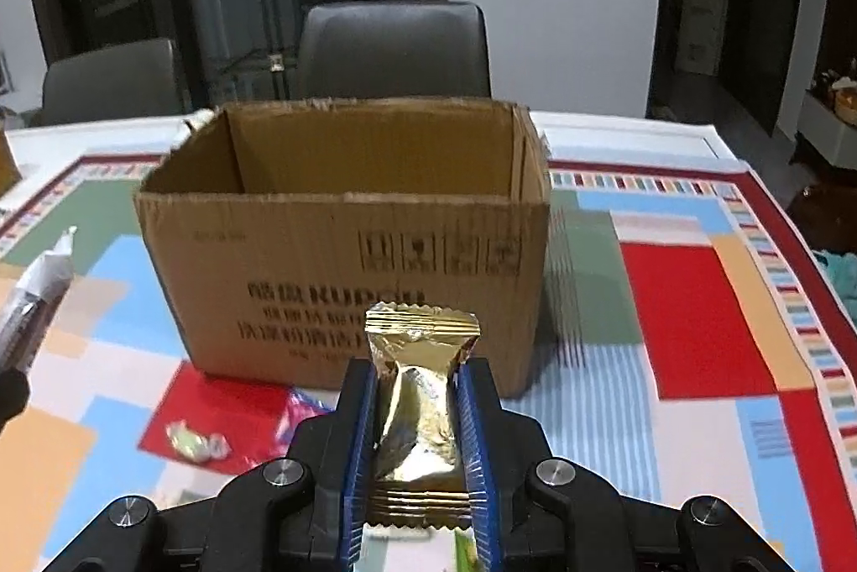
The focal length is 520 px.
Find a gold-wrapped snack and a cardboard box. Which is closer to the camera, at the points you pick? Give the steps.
Gold-wrapped snack: at (420, 347), depth ≈ 11.9 cm
Cardboard box: at (290, 218), depth ≈ 25.4 cm
Comparison: 11.9 < 25.4
Answer: gold-wrapped snack
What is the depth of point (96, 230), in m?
0.516
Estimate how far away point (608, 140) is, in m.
0.637
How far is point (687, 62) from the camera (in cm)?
302.5
